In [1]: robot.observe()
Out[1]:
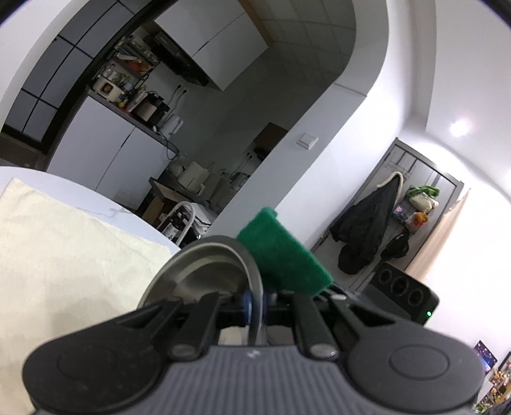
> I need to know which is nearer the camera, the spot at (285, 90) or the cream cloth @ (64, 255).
cream cloth @ (64, 255)
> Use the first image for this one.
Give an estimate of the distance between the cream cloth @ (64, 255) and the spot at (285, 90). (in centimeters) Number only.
266.4
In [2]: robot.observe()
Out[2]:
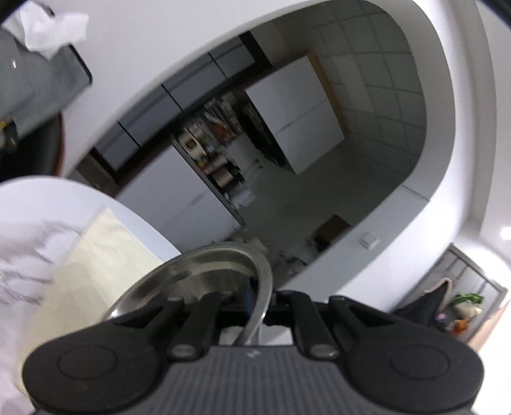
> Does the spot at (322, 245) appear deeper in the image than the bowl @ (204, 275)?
yes
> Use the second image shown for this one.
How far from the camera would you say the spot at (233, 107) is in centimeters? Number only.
201.5
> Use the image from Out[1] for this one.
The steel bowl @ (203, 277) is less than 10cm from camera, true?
no
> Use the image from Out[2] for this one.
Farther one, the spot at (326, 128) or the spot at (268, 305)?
spot at (326, 128)
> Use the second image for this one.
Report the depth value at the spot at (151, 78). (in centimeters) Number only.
40.5
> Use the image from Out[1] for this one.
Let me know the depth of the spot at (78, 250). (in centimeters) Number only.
23.4
